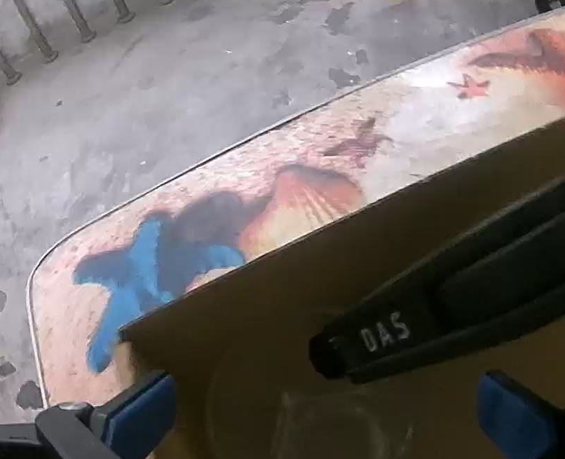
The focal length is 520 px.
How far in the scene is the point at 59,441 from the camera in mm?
81

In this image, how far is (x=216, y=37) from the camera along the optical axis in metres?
1.452

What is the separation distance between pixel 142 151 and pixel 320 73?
0.466m

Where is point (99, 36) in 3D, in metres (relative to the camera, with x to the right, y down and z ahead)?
(-0.644, -0.672, 1.663)

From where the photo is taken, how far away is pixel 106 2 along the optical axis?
65.11 inches

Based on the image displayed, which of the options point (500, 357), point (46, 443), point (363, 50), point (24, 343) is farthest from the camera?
point (363, 50)

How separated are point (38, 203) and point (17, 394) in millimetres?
502

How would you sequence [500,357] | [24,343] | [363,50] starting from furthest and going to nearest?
1. [363,50]
2. [24,343]
3. [500,357]

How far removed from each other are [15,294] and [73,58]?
93.2cm

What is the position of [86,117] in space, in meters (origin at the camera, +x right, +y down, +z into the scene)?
(-0.551, -0.315, 1.371)

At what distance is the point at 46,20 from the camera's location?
1.608 m

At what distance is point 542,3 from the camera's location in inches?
43.59

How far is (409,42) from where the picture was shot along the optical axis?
48.63 inches

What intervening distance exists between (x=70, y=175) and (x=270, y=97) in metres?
0.531

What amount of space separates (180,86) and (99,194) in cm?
37.8

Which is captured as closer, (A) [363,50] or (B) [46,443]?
(B) [46,443]

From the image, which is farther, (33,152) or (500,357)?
(33,152)

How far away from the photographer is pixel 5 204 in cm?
123.3

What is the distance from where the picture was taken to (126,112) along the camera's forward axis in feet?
4.374

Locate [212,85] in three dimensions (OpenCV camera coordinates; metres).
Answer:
(-0.182, -0.368, 1.302)

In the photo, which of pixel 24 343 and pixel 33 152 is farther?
pixel 33 152

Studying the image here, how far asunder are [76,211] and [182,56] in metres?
0.567

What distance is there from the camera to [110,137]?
1279 millimetres
